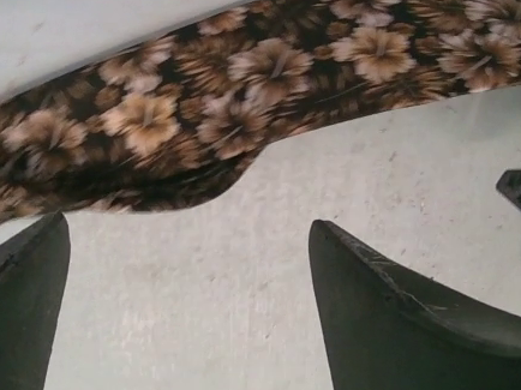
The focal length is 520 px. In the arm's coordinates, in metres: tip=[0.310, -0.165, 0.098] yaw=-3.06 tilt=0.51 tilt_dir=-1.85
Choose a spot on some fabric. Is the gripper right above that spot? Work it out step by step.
Fabric: at (142, 131)
Going straight down, the gripper lands at: (152, 141)
Offset right in the picture ≈ -0.004 m
Offset up in the picture ≈ 0.003 m
Picture right, in the arm's axes = (cos(yaw), sin(yaw)) = (cos(-3.06), sin(-3.06)) = (-0.997, -0.082)
Picture up, in the arm's axes = (-sin(yaw), cos(yaw)) = (0.082, -0.997)
Move = offset right × picture right + offset up × picture up = -0.004 × (-0.997, -0.082) + 0.003 × (0.082, -0.997) = (0.004, -0.003) m
Target = tip + move = (0.310, -0.165) + (0.004, -0.003) = (0.314, -0.168) m
Length of the move = √(0.004² + (-0.003)²) = 0.005 m
Lined up (within 0.02 m)? 0.005 < 0.02, so yes
